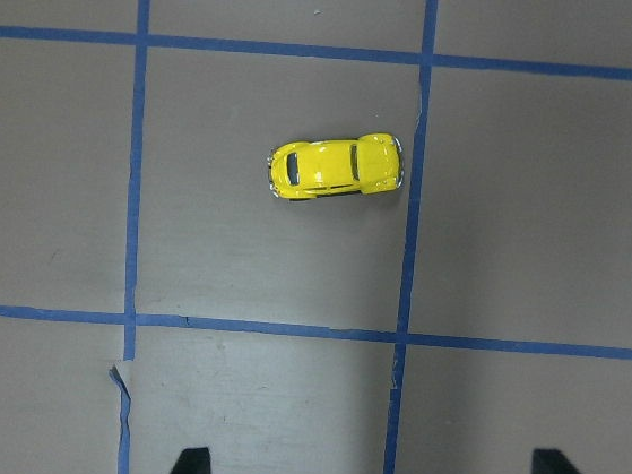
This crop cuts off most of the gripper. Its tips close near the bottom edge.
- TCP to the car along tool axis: 27.5 centimetres
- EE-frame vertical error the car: 11.3 centimetres up
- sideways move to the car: 0.6 centimetres left
